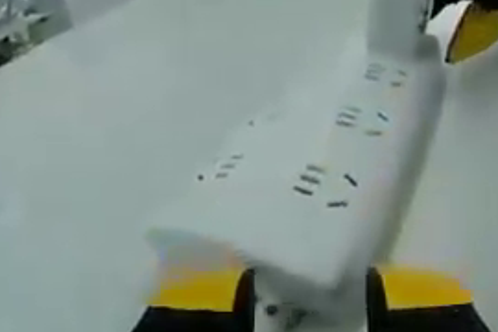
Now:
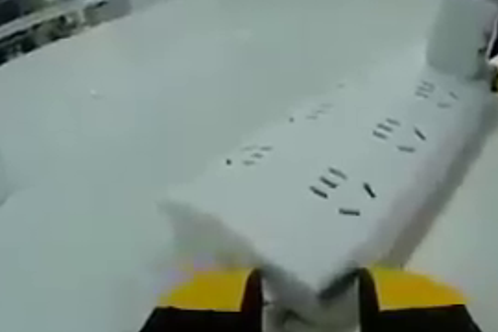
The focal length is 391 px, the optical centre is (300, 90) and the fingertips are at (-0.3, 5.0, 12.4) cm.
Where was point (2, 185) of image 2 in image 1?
out of view
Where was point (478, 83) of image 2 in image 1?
[422, 59]
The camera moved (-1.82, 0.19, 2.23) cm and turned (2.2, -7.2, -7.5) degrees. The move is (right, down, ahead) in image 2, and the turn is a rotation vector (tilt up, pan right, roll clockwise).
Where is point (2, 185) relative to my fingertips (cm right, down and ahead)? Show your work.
Same point in image 1: out of view, so can't triangulate
Depth: about 22.5 cm
Right of the camera: about -22.5 cm
Down from the camera: about 7.1 cm
From the fingertips = (right, down, depth) - fingertips = (-22.5, 7.1, 22.5) - (-0.3, 5.0, 12.4) = (-22.2, 2.1, 10.1) cm
Between the fingers? no
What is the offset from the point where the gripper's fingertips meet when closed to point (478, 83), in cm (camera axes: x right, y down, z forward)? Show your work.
Same point in image 1: (422, 59)
Lens distortion: too large to triangulate
Depth: about 23.4 cm
Right of the camera: about 11.5 cm
Down from the camera: about -0.4 cm
From the fingertips = (right, down, depth) - fingertips = (11.5, -0.4, 23.4) - (-0.3, 5.0, 12.4) = (11.8, -5.4, 11.0) cm
Between the fingers? no
